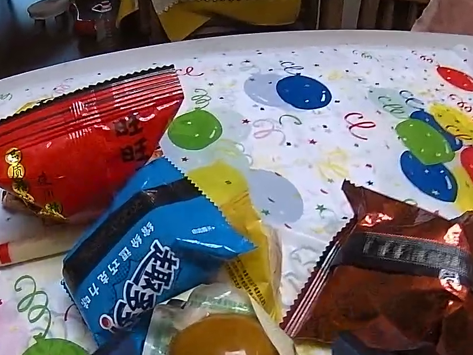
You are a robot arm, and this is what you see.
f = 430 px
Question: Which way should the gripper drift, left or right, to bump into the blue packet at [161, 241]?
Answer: left

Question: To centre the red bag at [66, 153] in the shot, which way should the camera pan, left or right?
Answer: left

